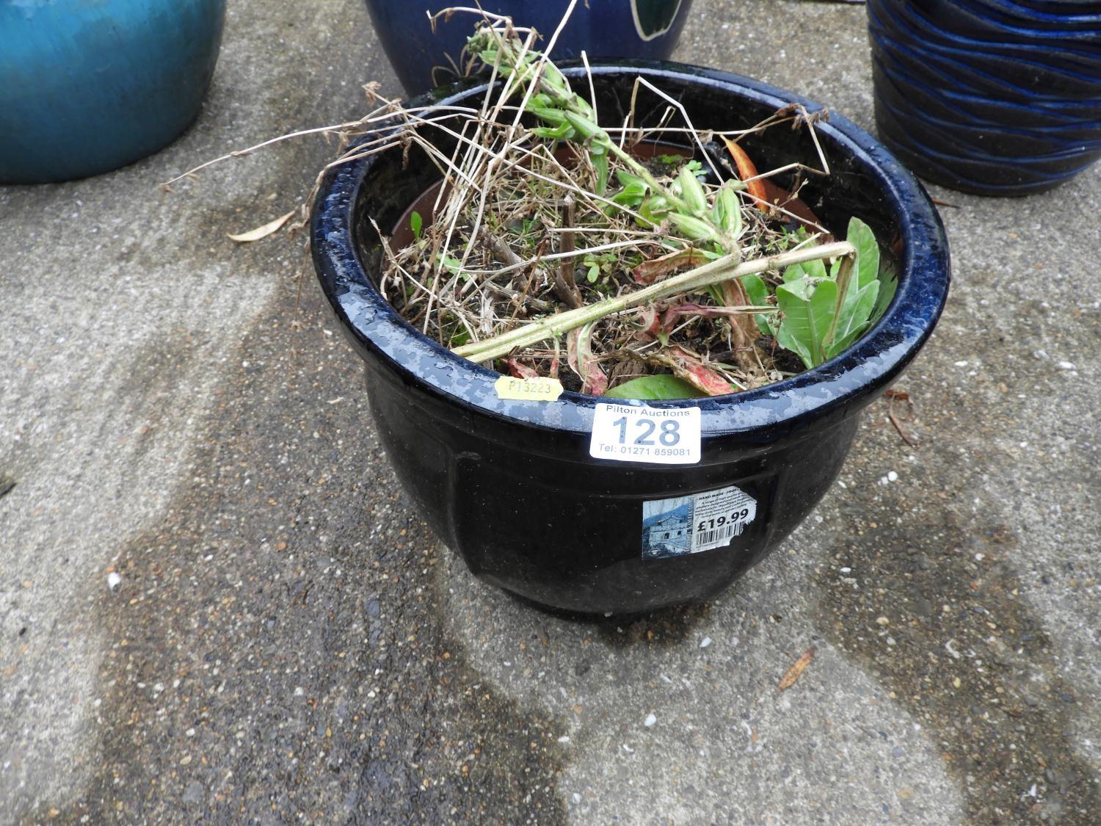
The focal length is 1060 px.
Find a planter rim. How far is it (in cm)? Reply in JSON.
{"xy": [716, 412], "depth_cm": 56.9}
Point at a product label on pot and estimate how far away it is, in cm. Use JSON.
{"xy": [695, 522], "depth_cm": 65.3}
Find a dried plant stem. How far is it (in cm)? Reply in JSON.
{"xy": [644, 297], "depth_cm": 62.3}
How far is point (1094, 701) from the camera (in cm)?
83.2
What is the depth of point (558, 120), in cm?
68.4
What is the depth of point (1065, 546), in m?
0.933
